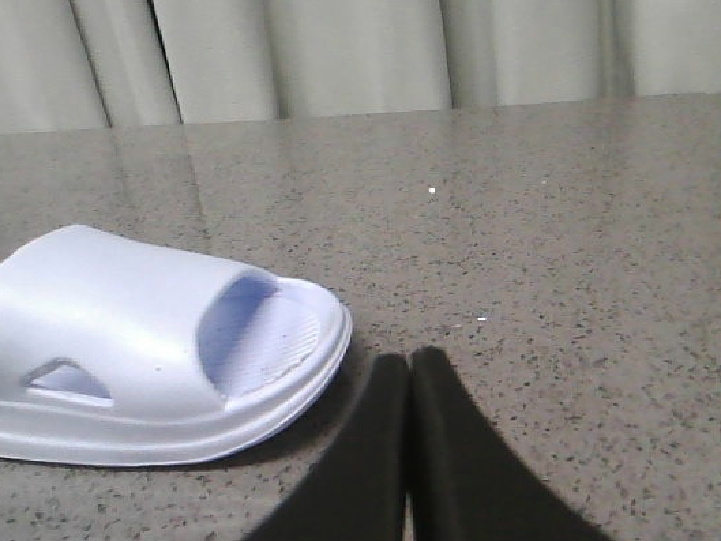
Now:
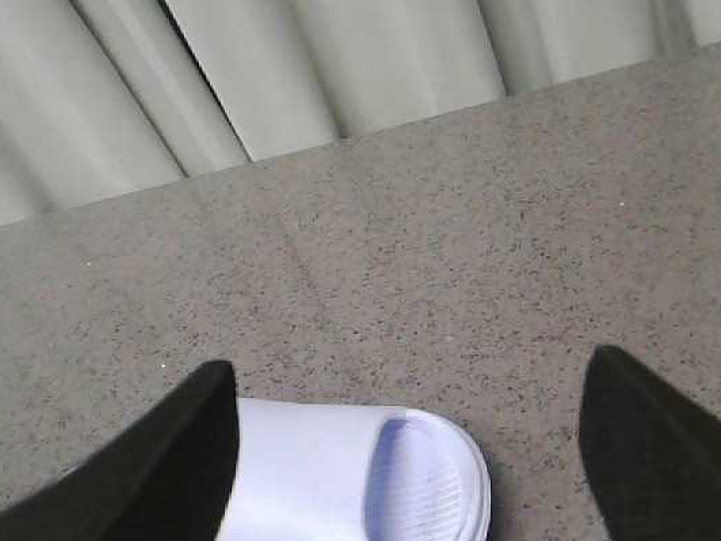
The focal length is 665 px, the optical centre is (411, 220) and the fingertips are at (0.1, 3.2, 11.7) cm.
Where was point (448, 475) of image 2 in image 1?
[308, 327]
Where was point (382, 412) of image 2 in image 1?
[251, 268]
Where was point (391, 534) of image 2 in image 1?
[230, 372]
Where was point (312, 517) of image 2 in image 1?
[139, 323]
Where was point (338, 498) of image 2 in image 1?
[175, 312]
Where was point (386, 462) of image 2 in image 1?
[246, 318]
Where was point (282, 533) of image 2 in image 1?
[98, 330]
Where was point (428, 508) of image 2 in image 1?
[276, 357]
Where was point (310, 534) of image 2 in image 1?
[130, 337]
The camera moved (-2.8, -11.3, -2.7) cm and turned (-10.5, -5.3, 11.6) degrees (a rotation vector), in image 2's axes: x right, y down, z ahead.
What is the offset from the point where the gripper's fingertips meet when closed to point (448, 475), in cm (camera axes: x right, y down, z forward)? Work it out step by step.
Same point in image 1: (308, 327)
Lens distortion: small
Corrected for the turn = (308, 327) rotated by (10.5, 5.3, -11.6) degrees = (382, 216)
Parallax in y = 216 - 475 = -259 px
Pixels from centre = 216 - 220 = -4 px
Depth = (focal length * move down - pixels from centre * move ahead) / parallax = (665 * (-11.3) - (-4) * (-2.7)) / (-259) = (-7514.5 - 10.8) / (-259) = -7525.3 / (-259) = 29.1 cm
Right of the camera = (x - centre x) * depth / focal length = (448 - 411) * 29.1 / 665 = 1.6 cm
Down from the camera = (y - centre y) * depth / focal length = (475 - 220) * 29.1 / 665 = 11.2 cm
From the fingertips = (right, down, depth) - fingertips = (1.6, 11.2, 29.1) - (0.1, 3.2, 11.7) = (1.5, 8.0, 17.4) cm
Between the fingers? no
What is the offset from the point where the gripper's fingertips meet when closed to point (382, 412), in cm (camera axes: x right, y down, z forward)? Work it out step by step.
Same point in image 1: (251, 268)
Lens distortion: small
Corrected for the turn = (251, 268) rotated by (10.5, 5.3, -11.6) degrees = (315, 171)
Parallax in y = 171 - 412 = -241 px
Pixels from centre = 171 - 220 = -49 px
Depth = (focal length * move down - pixels from centre * move ahead) / parallax = (665 * (-11.3) - (-49) * (-2.7)) / (-241) = (-7514.5 - 132.3) / (-241) = -7646.8 / (-241) = 31.7 cm
Right of the camera = (x - centre x) * depth / focal length = (382 - 411) * 31.7 / 665 = -1.4 cm
Down from the camera = (y - centre y) * depth / focal length = (412 - 220) * 31.7 / 665 = 9.2 cm
From the fingertips = (right, down, depth) - fingertips = (-1.4, 9.2, 31.7) - (0.1, 3.2, 11.7) = (-1.5, 6.0, 20.0) cm
Between the fingers? no
